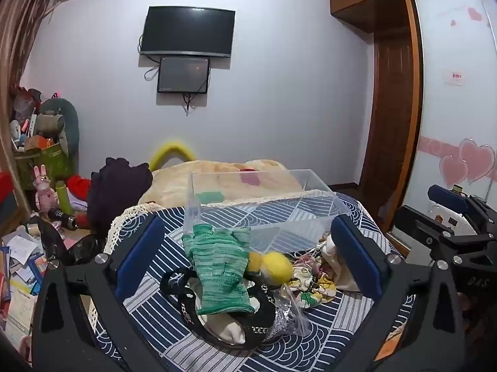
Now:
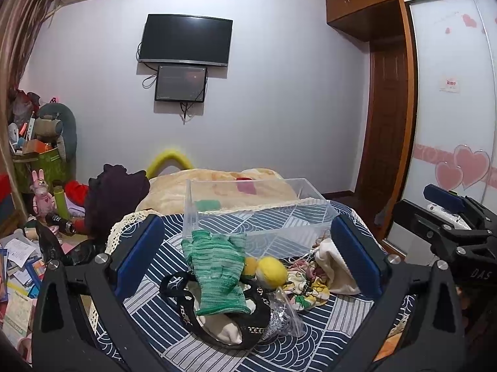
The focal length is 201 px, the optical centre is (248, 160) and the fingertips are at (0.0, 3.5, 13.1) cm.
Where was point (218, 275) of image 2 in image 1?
[220, 273]
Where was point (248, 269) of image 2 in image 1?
[252, 265]
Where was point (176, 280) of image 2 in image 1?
[177, 276]
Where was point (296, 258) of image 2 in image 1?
[302, 253]
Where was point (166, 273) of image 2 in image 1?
[167, 268]
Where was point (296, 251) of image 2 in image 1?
[302, 245]
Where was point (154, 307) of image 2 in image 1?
[154, 304]
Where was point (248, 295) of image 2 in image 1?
[252, 293]
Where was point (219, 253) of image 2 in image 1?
[222, 248]
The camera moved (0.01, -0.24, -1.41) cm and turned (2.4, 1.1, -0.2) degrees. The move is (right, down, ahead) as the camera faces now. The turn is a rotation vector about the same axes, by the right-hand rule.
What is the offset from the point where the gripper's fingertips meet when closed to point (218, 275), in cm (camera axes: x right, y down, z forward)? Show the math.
Same point in image 1: (220, 273)
Lens distortion: too large to triangulate
Depth ~ 19.0 cm
Right of the camera ~ -3.3 cm
Down from the camera ~ 12.6 cm
Offset = (right, down, depth) - fingertips = (-3.3, 12.6, 19.0) - (0.0, 3.5, 13.1) = (-3.3, 9.1, 5.9) cm
Would closing now pinch that exact spot? no
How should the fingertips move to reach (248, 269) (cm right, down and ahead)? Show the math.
Same point in image 1: (252, 265)
Lens distortion: too large to triangulate
Depth ~ 23.4 cm
Right of the camera ~ 0.0 cm
Down from the camera ~ 14.3 cm
Offset = (right, down, depth) - fingertips = (0.0, 14.3, 23.4) - (0.0, 3.5, 13.1) = (0.0, 10.8, 10.3) cm
Would closing now pinch that exact spot? no
